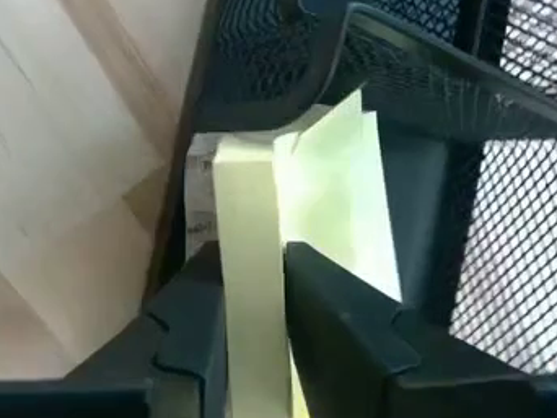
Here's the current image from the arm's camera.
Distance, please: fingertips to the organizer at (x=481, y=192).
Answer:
10.0 centimeters
